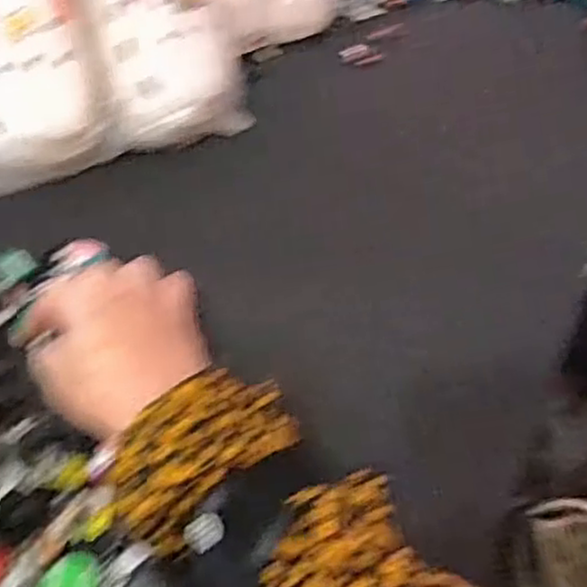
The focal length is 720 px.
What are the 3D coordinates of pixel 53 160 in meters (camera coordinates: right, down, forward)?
(-0.182, -0.100, 0.527)

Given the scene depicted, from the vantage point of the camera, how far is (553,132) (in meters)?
1.19

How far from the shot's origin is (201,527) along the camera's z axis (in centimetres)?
30.8

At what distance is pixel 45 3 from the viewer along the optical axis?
1.625ft

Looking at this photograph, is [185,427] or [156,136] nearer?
[185,427]

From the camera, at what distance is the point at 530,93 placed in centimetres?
115.2

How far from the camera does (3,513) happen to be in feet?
1.11

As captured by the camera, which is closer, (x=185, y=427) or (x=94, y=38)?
(x=185, y=427)

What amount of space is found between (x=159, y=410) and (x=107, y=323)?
58 mm

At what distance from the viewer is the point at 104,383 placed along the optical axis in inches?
13.40

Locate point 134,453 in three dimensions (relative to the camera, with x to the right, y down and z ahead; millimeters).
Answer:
(-70, 69, 317)

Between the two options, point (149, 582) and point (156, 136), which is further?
point (156, 136)

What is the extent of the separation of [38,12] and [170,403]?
1.087 ft

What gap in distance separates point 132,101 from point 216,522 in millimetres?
358

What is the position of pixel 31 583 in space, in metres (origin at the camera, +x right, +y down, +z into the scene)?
(-0.117, 0.128, 0.325)

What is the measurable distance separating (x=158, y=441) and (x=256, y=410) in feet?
0.17

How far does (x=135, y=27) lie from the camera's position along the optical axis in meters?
0.55

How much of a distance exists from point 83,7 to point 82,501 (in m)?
0.37

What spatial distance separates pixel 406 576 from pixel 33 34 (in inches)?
16.80

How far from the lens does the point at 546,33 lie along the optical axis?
1087 mm

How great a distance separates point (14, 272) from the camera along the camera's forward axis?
1.484 feet
